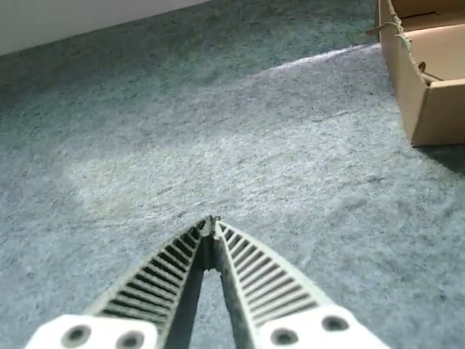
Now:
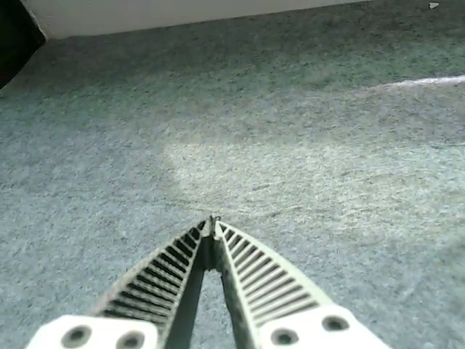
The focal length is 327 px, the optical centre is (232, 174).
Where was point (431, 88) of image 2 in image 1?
[306, 66]
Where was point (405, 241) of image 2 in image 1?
[299, 213]
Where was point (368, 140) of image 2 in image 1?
[257, 125]
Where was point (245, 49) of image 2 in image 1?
[135, 54]
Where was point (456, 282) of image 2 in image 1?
[344, 241]
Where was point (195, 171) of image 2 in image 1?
[97, 188]
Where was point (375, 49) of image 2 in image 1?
[256, 38]
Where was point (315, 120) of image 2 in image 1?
[209, 114]
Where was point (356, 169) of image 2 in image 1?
[250, 155]
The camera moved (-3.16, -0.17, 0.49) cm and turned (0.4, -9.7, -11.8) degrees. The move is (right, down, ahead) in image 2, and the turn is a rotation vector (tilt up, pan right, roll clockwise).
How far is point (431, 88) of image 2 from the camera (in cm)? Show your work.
Same point in image 1: (306, 66)
Lens distortion: small
With the camera's turn undone = (306, 66) rotated by (-0.4, 9.7, 11.8) degrees = (389, 86)
Disparity in x = 389 − 431 = -42 px
Pixels from centre = 389 − 232 = 157 px
Depth = (focal length × move right − pixels from centre × move ahead) ÷ disparity = (327 × (-3.16) − 157 × 0.49) ÷ (-42) = (-1033.32 − 76.93) ÷ (-42) = -1110.25 ÷ (-42) = 26.4 cm
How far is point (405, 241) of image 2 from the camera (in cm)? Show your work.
Same point in image 1: (299, 213)
Lens distortion: small
With the camera's turn undone = (299, 213) rotated by (-0.4, 9.7, 11.8) degrees = (349, 237)
Disparity in x = 349 − 405 = -56 px
Pixels from centre = 349 − 232 = 117 px
Depth = (focal length × move right − pixels from centre × move ahead) ÷ disparity = (327 × (-3.16) − 117 × 0.49) ÷ (-56) = (-1033.32 − 57.33) ÷ (-56) = -1090.65 ÷ (-56) = 19.5 cm
